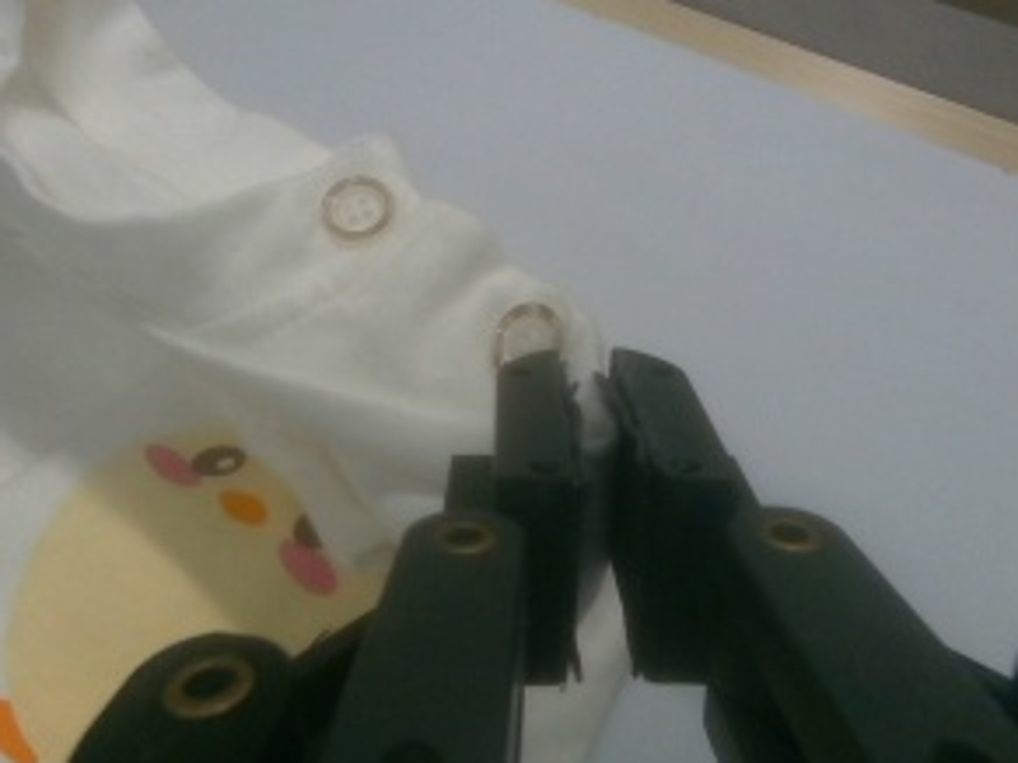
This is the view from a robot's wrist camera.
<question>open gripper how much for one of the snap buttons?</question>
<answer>11 millimeters</answer>
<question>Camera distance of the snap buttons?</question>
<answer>123 millimeters</answer>
